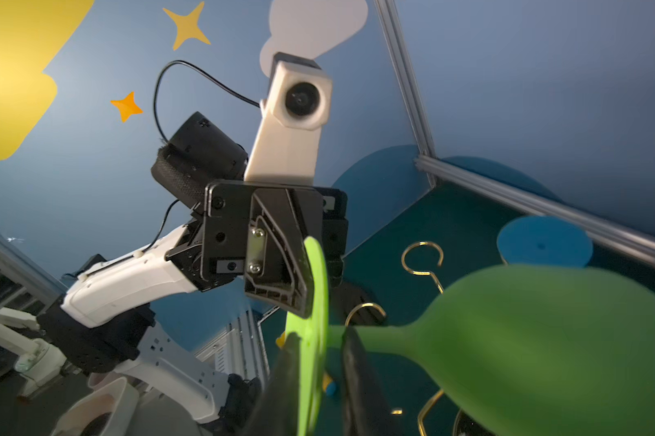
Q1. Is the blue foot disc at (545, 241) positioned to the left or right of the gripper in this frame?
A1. Right

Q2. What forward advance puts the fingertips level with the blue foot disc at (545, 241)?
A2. Approximately 16.6 centimeters

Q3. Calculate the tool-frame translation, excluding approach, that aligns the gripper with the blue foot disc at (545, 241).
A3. Right by 24.0 centimeters, down by 8.9 centimeters

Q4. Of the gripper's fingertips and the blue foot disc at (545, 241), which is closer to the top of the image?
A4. The blue foot disc at (545, 241)

